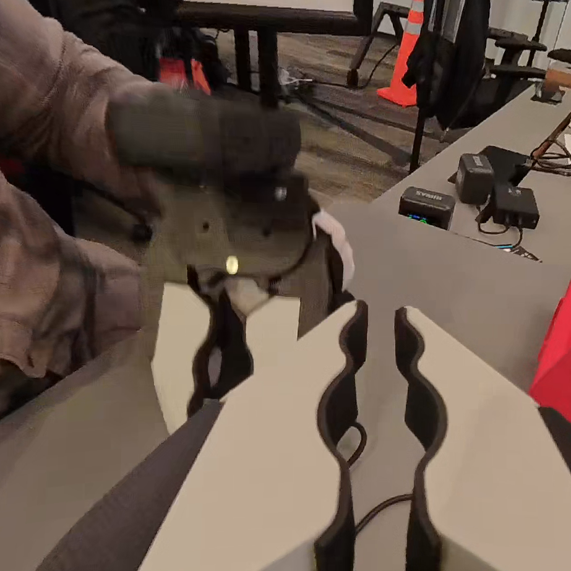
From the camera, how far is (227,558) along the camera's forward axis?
0.07 m

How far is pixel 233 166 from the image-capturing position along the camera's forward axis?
0.20m

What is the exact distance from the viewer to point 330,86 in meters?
3.92

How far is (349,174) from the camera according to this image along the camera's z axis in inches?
104.62

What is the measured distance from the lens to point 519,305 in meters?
0.50

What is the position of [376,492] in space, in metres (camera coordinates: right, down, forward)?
(0.064, 0.145, 0.325)

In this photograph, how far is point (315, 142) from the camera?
9.770 feet

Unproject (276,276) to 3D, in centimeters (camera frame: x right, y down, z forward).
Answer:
(-0.1, -0.2, 25.9)

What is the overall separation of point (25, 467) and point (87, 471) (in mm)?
39

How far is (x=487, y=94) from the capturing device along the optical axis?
2114 millimetres

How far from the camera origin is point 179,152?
0.19 metres

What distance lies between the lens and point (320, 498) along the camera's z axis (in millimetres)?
72

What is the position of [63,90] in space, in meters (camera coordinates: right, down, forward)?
(-0.177, -0.157, 0.497)
